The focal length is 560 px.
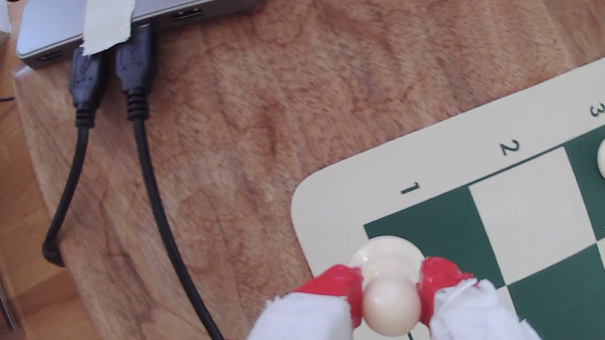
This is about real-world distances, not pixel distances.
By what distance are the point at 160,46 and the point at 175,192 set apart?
5.3cm

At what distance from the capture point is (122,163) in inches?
7.56

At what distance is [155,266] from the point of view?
0.189m

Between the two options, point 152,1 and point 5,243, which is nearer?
point 152,1

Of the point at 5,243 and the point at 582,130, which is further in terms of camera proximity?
the point at 5,243

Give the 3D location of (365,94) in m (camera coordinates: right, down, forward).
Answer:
(0.020, -0.025, 0.182)

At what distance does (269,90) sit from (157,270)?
0.075 meters

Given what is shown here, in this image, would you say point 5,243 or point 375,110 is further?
point 5,243

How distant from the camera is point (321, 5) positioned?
0.185m

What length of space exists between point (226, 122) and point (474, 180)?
8.5cm

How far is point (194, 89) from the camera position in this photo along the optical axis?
0.621 ft

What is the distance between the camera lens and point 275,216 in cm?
18.4

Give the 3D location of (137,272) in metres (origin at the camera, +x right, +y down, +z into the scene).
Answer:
(-0.061, 0.037, 0.190)

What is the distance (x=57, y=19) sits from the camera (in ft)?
0.610

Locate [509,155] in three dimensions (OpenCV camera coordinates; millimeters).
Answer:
(68, -5, 174)

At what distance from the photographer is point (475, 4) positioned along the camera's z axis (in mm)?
178

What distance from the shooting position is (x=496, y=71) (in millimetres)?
177

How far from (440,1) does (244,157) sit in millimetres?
86

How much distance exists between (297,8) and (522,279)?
0.120 metres

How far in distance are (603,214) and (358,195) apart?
8.7 centimetres

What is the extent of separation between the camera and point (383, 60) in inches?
7.14
